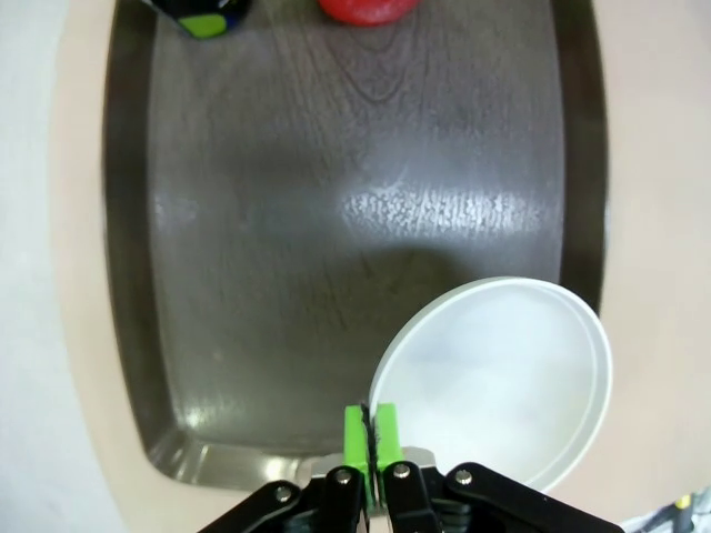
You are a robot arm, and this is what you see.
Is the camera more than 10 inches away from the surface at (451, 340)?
no
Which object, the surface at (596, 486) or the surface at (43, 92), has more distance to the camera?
the surface at (596, 486)
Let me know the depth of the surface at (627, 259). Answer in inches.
approximately 9 inches
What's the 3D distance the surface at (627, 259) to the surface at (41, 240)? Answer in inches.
approximately 16 inches
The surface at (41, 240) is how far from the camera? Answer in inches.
approximately 9 inches
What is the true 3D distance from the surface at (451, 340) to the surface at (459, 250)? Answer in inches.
approximately 3 inches
